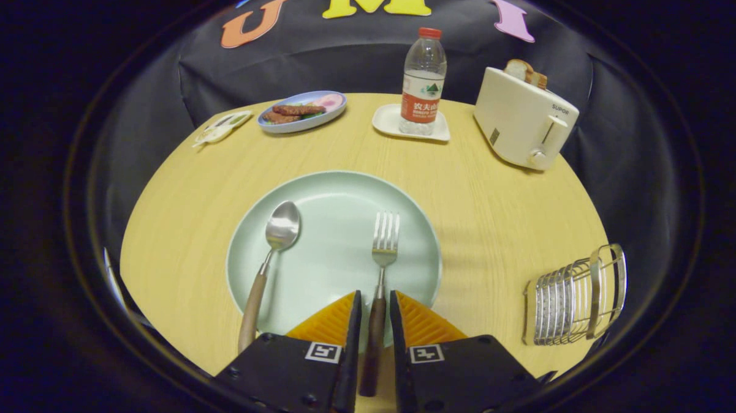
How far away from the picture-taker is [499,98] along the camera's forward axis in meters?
0.227

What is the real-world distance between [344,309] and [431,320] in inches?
2.27

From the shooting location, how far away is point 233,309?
0.142 metres

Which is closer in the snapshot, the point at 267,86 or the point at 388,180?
the point at 388,180

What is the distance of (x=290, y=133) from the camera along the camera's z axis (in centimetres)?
34.4

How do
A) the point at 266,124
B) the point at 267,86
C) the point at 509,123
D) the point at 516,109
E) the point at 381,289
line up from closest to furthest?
the point at 381,289
the point at 516,109
the point at 509,123
the point at 266,124
the point at 267,86

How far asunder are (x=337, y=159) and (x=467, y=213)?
0.655 feet

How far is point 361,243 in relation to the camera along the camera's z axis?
0.189 m

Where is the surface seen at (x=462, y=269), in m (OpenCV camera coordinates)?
(0.093, 0.072, 0.171)

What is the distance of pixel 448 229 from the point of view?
203 millimetres

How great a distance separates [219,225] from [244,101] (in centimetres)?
69.4

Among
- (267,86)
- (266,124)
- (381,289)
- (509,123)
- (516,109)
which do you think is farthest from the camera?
(267,86)

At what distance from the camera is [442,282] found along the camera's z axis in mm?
163

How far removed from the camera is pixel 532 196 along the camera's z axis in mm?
228

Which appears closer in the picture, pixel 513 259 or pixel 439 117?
pixel 513 259

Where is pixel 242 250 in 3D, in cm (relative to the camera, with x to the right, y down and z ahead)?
(-13.3, 5.2, 17.2)

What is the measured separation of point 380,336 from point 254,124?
0.542 metres

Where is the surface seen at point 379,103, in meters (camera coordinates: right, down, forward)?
(0.022, -0.289, 0.417)

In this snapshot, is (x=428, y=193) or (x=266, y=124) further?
(x=266, y=124)

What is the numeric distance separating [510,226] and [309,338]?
24.8 cm

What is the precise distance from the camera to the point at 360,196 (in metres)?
0.218

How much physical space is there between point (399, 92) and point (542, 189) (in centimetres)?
54.1

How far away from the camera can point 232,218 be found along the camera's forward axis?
21.7 cm
